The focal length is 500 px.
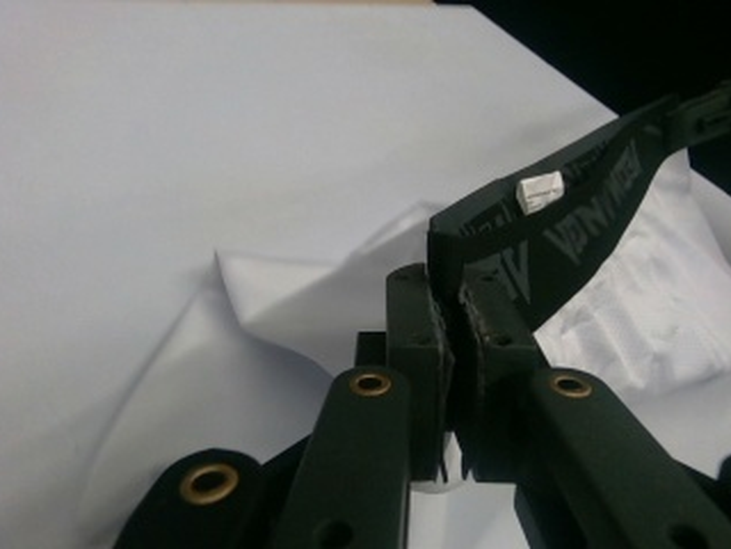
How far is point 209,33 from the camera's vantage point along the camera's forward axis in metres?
0.331

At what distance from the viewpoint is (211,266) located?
0.207 meters

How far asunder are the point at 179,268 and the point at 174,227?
0.89 inches

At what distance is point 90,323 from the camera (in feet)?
0.572

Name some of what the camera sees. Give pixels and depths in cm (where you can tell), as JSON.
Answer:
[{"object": "small white tag", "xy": [540, 191]}, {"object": "waistband", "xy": [583, 211], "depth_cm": 20.3}]

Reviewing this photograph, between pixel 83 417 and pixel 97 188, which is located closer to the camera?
pixel 83 417

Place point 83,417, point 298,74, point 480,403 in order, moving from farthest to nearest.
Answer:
point 298,74 → point 83,417 → point 480,403

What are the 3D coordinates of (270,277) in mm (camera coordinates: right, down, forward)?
(-40, 1, 215)

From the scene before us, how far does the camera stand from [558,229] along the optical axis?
0.185m

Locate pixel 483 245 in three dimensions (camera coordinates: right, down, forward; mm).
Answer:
(36, -9, 151)

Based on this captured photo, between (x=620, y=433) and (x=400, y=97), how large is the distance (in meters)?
0.346

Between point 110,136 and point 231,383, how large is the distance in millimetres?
138

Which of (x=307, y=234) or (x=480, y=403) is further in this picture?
(x=307, y=234)

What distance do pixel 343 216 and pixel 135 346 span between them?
0.394 feet

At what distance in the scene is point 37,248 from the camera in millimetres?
186

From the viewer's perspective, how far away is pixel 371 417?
6.7cm

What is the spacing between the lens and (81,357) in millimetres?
166

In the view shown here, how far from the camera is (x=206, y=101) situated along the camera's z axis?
11.01 inches
